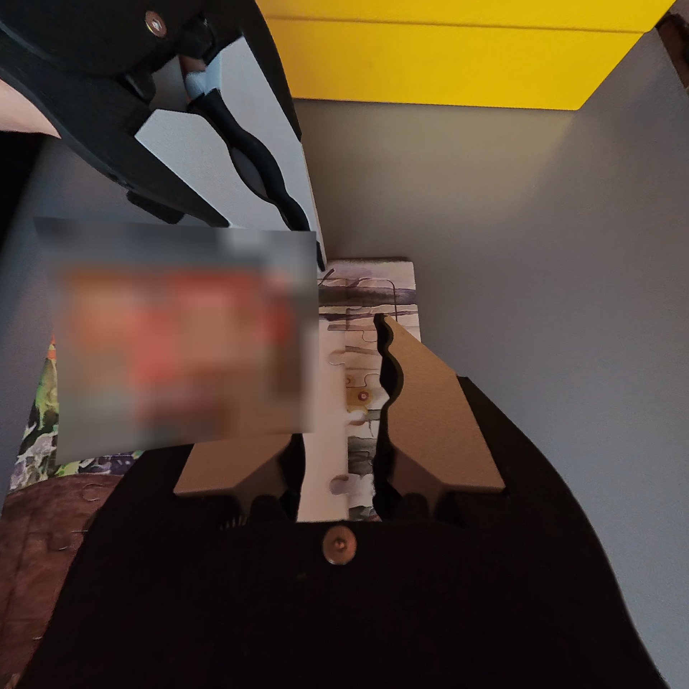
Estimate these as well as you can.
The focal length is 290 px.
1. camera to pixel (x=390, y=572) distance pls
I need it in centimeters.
4.7
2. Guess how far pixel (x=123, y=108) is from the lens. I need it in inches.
3.7
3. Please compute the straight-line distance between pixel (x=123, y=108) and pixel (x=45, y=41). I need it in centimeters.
1.9
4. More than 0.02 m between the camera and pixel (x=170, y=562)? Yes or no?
yes
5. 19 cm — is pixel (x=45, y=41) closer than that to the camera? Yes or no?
yes
